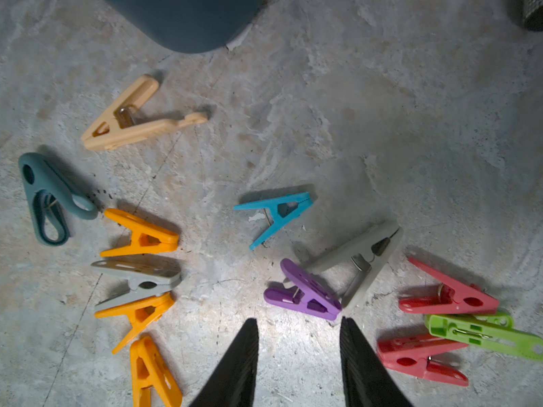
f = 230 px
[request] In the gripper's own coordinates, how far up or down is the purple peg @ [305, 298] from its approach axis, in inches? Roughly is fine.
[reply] Shift 1 in down.
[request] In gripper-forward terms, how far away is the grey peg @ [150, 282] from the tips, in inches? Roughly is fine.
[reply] 2 in.
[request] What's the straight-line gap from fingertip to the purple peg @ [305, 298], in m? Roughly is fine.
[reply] About 0.05 m straight-line.
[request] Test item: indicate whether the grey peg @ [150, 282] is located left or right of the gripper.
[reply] Easy: left.
